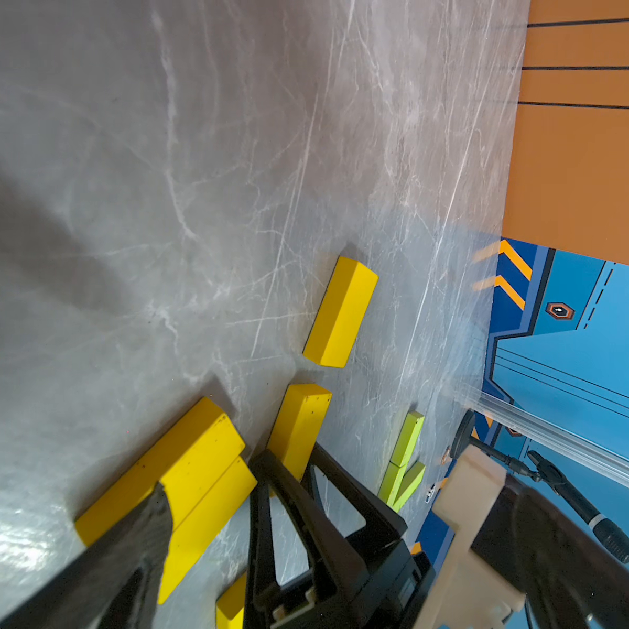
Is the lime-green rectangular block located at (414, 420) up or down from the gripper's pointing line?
down
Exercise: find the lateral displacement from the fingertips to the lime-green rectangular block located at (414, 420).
83 millimetres right
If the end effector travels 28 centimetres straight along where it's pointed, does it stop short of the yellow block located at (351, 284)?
no
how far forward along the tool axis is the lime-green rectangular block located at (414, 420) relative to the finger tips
259 millimetres
